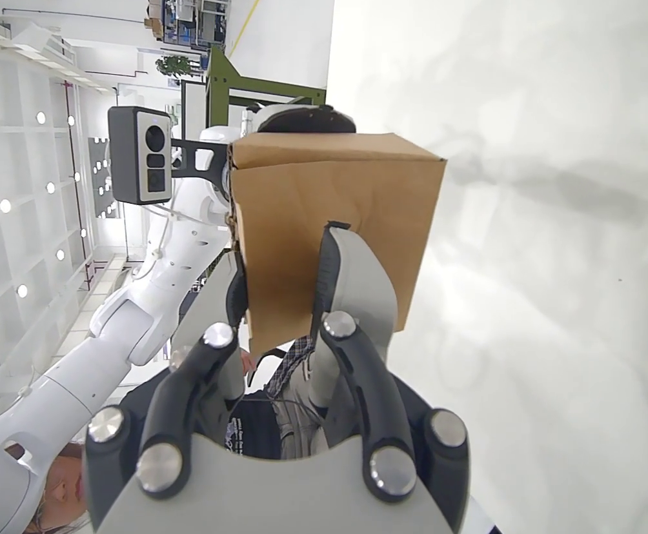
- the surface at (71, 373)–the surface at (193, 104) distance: 1417 mm.
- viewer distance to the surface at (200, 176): 274 mm.
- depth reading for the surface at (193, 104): 1407 mm.
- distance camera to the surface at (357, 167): 127 mm.
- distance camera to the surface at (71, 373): 394 mm.
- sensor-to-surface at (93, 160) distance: 5632 mm.
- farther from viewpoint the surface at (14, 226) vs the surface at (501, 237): The surface at (14, 226).
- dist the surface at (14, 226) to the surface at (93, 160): 2200 mm.
